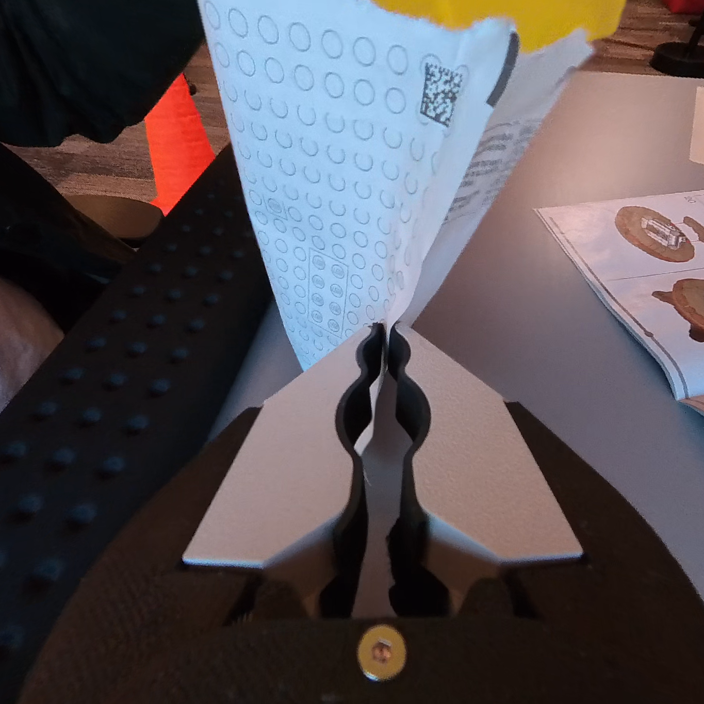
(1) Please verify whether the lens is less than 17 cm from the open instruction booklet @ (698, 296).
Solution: No
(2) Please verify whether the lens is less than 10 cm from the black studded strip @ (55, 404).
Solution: No
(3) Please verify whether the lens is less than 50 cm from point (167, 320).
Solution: Yes
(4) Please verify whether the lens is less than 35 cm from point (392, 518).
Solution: Yes
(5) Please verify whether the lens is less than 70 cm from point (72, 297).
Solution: Yes
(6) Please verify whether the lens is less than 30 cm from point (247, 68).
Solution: Yes
